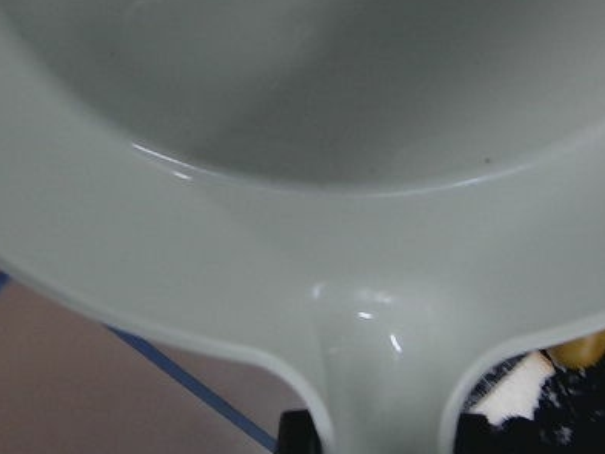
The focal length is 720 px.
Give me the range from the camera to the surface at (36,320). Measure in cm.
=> 48.8 cm
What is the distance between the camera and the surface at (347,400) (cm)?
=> 14.4 cm
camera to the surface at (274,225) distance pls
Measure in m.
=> 0.174 m
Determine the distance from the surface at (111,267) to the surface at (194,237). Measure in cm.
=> 2.2 cm
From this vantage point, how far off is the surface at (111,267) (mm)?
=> 150 mm
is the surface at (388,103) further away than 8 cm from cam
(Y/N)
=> Y
